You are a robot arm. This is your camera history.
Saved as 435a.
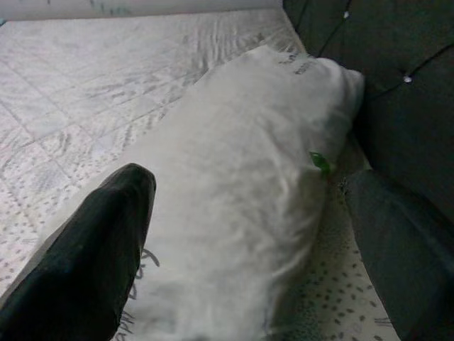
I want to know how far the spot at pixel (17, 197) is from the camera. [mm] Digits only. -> 546
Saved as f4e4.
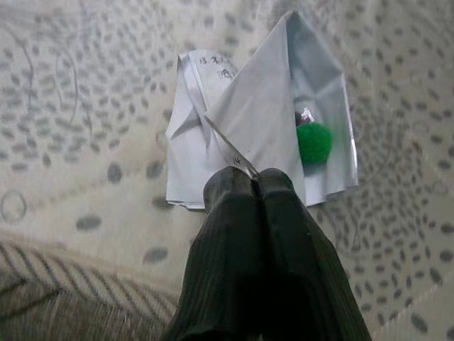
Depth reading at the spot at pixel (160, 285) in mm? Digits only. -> 93
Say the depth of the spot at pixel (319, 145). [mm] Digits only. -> 145
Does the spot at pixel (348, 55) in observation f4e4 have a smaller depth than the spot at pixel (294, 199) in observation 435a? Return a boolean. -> True
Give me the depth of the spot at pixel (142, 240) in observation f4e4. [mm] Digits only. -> 98
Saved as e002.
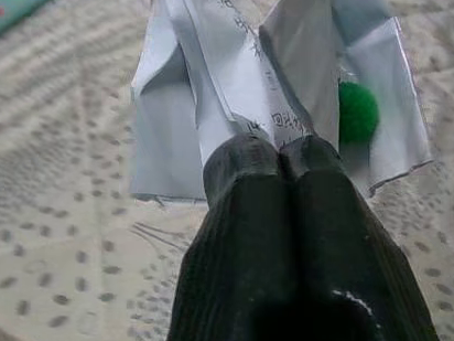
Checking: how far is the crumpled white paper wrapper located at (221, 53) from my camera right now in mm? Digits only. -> 124
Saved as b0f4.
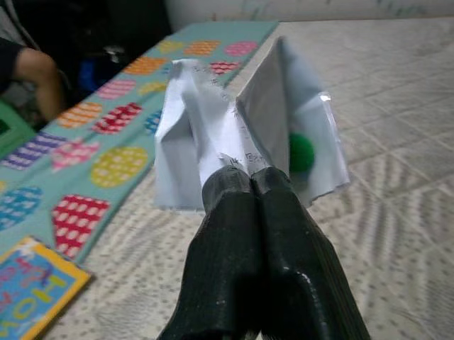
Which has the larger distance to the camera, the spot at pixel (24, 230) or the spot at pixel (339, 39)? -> spot at pixel (339, 39)
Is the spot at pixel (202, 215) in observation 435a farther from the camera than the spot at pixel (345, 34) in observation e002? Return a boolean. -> True
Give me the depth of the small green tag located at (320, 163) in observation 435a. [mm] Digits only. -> 407
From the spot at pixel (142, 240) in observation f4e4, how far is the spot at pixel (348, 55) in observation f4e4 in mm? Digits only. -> 145
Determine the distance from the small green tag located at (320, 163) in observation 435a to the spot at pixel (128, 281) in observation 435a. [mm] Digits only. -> 365
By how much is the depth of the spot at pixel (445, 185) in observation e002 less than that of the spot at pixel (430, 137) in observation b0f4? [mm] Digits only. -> 271
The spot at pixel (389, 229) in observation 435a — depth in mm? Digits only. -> 77
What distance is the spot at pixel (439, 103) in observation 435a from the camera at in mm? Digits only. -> 378
